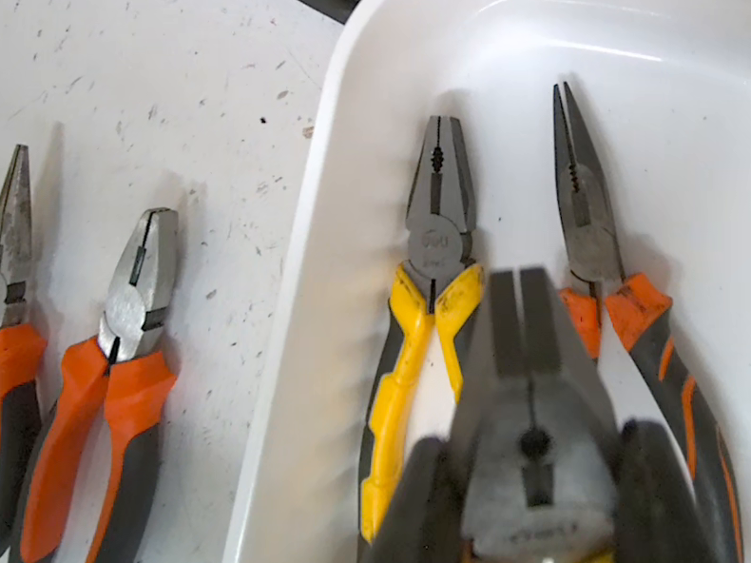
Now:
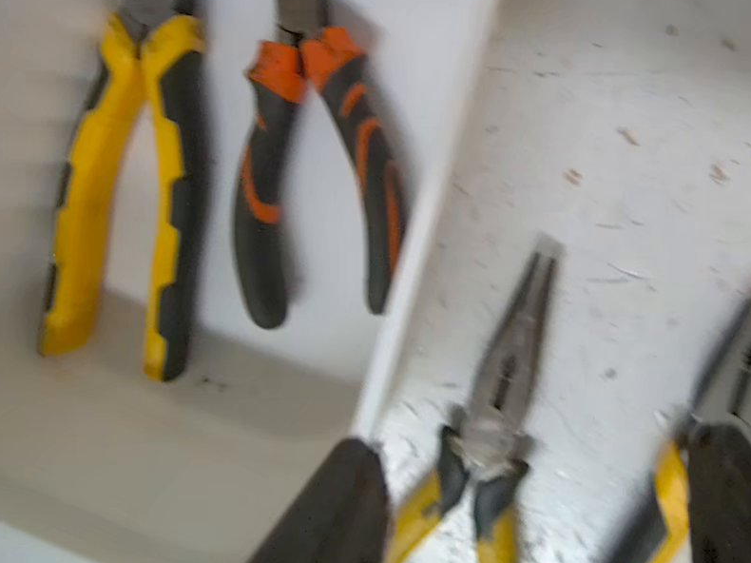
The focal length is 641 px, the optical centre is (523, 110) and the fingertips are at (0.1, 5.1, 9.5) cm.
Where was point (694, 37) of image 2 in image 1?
out of view
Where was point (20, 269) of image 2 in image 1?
[331, 540]
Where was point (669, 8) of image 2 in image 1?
out of view
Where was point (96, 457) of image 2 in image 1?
out of view
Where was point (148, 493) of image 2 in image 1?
out of view
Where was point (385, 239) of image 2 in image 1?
[730, 525]
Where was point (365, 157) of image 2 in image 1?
[692, 428]
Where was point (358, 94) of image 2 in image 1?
[671, 351]
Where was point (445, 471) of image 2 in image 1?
out of view
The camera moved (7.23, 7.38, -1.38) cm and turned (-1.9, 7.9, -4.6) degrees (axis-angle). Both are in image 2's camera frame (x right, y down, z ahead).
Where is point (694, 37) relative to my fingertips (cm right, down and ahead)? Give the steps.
In image 1: out of view, so can't triangulate
Depth by eye ≈ 23.5 cm
Right of the camera ≈ 6.3 cm
Down from the camera ≈ -2.5 cm
Offset = (right, down, depth) − fingertips = (6.3, -2.5, 23.5) − (0.1, 5.1, 9.5) = (6.2, -7.6, 14.0) cm
Would closing now pinch that exact spot? no
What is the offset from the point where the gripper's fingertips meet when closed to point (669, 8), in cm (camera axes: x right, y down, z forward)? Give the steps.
In image 1: out of view, so can't triangulate
Depth by eye ≈ 23.7 cm
Right of the camera ≈ 5.4 cm
Down from the camera ≈ -3.5 cm
Offset = (right, down, depth) − fingertips = (5.4, -3.5, 23.7) − (0.1, 5.1, 9.5) = (5.3, -8.6, 14.2) cm
Would closing now pinch that exact spot? no
